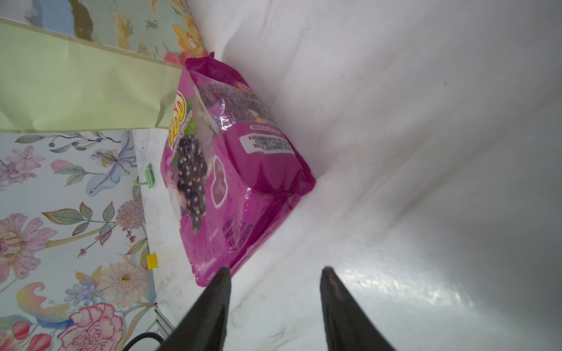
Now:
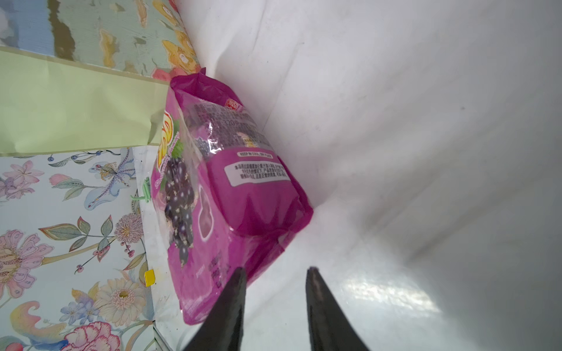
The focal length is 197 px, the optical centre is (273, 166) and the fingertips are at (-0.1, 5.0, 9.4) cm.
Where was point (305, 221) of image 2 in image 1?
[309, 189]
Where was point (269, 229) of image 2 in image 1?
[279, 191]
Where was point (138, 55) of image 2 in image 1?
[150, 38]
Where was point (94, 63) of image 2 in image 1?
[110, 44]
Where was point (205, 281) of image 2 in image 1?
[218, 243]
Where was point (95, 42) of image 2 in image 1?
[111, 24]
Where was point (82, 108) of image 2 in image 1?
[97, 88]
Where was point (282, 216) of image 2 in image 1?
[289, 184]
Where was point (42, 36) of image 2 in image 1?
[63, 16]
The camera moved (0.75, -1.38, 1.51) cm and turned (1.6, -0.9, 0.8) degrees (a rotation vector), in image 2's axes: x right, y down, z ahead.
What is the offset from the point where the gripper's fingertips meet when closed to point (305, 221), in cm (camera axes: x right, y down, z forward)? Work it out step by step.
In image 1: (309, 189)
Lens distortion: small, but non-square pixels can throw off triangulation
Depth by eye ~ 12.8 cm
Right of the camera ~ 2.1 cm
Down from the camera ~ 3.4 cm
Offset = (right, down, depth) - fingertips = (2.1, 3.4, 12.8) - (-0.1, 5.0, 9.4) = (2.2, -1.6, 3.4) cm
Between the fingers? no
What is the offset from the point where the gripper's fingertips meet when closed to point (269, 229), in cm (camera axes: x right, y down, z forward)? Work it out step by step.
In image 1: (279, 191)
Lens distortion: small
With the camera's turn undone = (279, 191) rotated by (-1.6, 0.9, -0.8) degrees = (283, 197)
Disparity in y = 197 - 229 = -32 px
Pixels from centre = 197 - 166 = 31 px
Depth = (focal length * move down - pixels from centre * move ahead) / disparity = (197 * (-1.38) - 31 * 1.51) / (-32) = (-271.86 - 46.81) / (-32) = -318.67 / (-32) = 10.0 cm
Right of the camera ~ -0.2 cm
Down from the camera ~ 3.0 cm
Offset = (right, down, depth) - fingertips = (-0.2, 3.0, 10.0) - (-0.1, 5.0, 9.4) = (-0.1, -2.0, 0.6) cm
Between the fingers? maybe
